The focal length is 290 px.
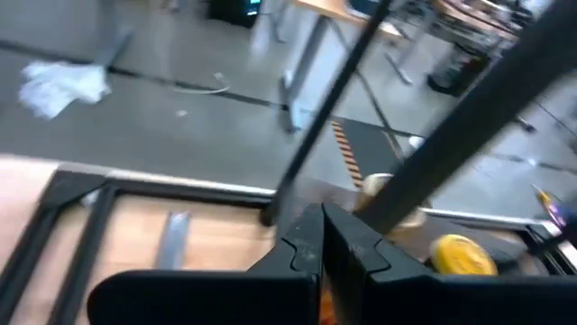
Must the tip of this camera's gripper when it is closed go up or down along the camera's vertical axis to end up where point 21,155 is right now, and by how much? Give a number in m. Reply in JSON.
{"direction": "up", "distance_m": 0.060}

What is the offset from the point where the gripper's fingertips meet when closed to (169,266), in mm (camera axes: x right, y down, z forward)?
(-160, 107, 253)

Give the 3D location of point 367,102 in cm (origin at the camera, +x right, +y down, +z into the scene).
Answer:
(72.1, -58.9, 273.4)

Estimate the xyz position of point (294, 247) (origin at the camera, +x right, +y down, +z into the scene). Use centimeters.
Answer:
(0.1, 2.0, 6.9)

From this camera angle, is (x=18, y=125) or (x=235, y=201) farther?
(x=18, y=125)

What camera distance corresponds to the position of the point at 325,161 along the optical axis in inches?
75.60

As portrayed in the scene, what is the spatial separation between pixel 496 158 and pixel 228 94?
8.706 ft

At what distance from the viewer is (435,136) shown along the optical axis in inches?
6.63

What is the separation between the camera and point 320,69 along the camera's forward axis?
2.845m

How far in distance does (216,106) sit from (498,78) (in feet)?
6.199

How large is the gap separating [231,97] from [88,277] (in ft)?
5.941

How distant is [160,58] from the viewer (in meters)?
2.041

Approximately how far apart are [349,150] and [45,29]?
2.113 m

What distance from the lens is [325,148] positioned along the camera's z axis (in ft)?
6.620

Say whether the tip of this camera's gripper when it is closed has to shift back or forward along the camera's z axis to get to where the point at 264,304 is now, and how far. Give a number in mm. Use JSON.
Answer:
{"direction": "back", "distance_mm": 74}

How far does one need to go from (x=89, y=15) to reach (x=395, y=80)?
292.8 centimetres

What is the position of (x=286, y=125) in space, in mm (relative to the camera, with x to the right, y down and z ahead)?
(-29, -279, 2030)

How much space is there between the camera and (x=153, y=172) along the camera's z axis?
139.9 cm

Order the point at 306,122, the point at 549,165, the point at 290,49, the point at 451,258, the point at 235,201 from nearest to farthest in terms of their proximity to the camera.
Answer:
the point at 451,258, the point at 235,201, the point at 306,122, the point at 290,49, the point at 549,165

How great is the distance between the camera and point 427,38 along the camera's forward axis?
3.916 metres

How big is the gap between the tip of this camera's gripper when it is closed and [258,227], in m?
0.366

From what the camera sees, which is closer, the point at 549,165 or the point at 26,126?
the point at 26,126

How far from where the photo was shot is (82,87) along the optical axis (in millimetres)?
1572

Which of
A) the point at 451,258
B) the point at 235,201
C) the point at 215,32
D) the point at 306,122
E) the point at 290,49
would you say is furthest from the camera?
the point at 290,49

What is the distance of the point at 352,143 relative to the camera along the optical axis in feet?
7.142

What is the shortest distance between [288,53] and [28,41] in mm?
1921
